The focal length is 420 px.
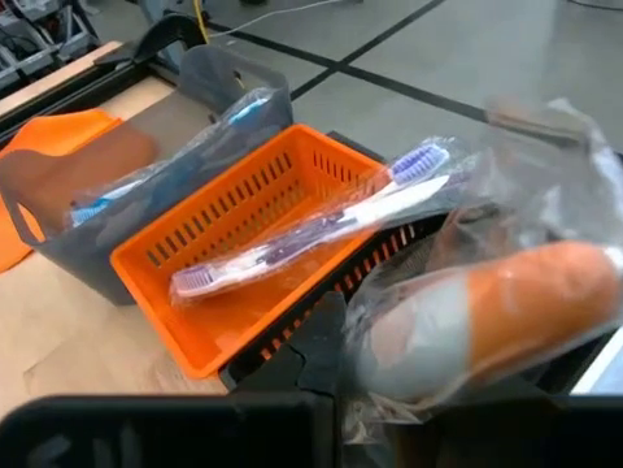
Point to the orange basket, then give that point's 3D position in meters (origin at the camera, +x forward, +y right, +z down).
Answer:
[236,232], at (0.295, -0.052, -0.001)

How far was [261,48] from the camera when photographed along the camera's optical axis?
251.8cm

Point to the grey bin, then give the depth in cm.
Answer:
(72, 183), 33.3 cm

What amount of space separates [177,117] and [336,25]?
242.9 cm

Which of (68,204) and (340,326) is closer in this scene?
(340,326)

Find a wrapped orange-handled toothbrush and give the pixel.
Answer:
(506, 312)

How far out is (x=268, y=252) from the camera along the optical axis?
0.235 m

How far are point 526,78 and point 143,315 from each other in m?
1.927

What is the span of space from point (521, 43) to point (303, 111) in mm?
1064

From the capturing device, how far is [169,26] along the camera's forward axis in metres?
0.535

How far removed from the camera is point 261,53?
8.138 feet

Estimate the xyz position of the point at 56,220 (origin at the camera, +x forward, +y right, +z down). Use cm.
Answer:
(32.7, -19.9, -1.1)

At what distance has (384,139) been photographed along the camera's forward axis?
67.00 inches

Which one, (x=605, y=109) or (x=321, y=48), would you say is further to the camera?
(x=321, y=48)

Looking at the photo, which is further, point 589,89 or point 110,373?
point 589,89

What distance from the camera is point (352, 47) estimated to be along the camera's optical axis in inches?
89.67

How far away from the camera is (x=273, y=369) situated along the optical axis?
0.065m

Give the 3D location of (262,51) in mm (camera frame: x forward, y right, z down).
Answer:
(2488, -289, -1080)

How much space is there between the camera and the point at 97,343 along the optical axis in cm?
28.2

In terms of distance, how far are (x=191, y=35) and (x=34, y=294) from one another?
1.277 feet
